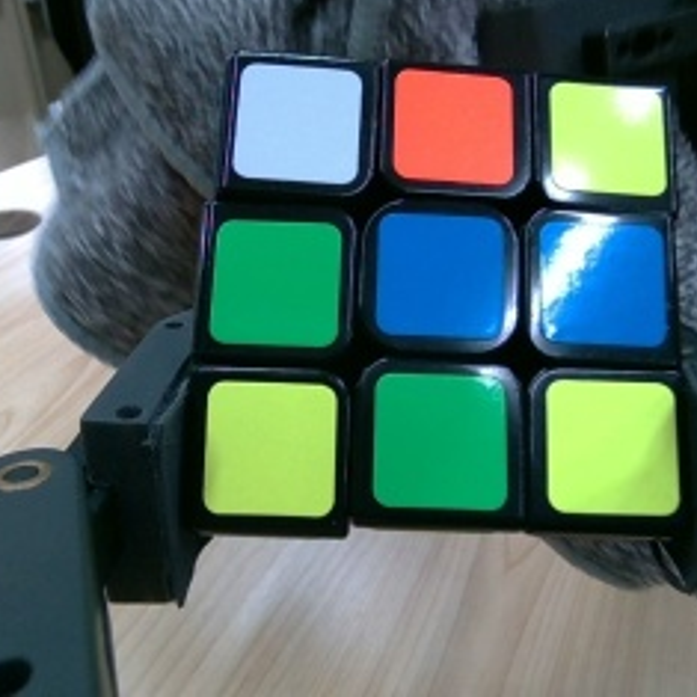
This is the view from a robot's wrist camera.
Estimate the scrambled puzzle cube @ (437, 387)'s real width, not how big it looks in the image.
[a] 6.2 cm [b] 10.5 cm [c] 17.8 cm [d] 30.2 cm
-> [a] 6.2 cm
What's the distance from my viewpoint to the scrambled puzzle cube @ (437, 387)?
[a] 8.1 cm [b] 3.8 cm [c] 1.8 cm
-> [a] 8.1 cm
What's the depth of the grey cloth @ (131, 131) in this frame?
[a] 25.0 cm [b] 5.6 cm [c] 9.2 cm [d] 15.1 cm
-> [d] 15.1 cm
